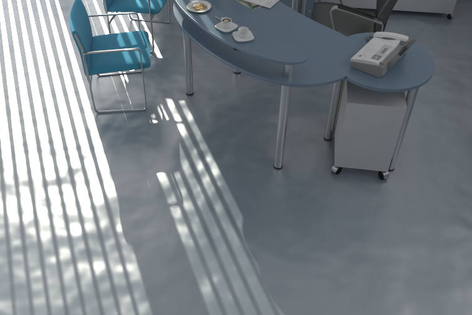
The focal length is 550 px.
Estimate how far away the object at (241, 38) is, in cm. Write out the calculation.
Edge pixels: (232, 36), (253, 35)
Physical size: about 12.6 cm
Size in the image = sqrt((253 - 232)^2 + (36 - 35)^2) = 21 px
Distance = focal length * physical size / size in the image = 550 * 12.6 / 21 = 330.0 cm
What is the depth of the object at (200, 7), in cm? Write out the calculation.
Edge pixels: (186, 6), (211, 6)
Physical size: about 16.2 cm
Size in the image = 211 - 186 = 25 px
Distance = focal length * physical size / size in the image = 550 * 16.2 / 25 = 356.4 cm
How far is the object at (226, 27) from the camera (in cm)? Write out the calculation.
Edge pixels: (215, 26), (237, 27)
Physical size: about 13.7 cm
Size in the image = sqrt((237 - 215)^2 + (27 - 26)^2) = 22 px
Distance = focal length * physical size / size in the image = 550 * 13.7 / 22 = 342.5 cm
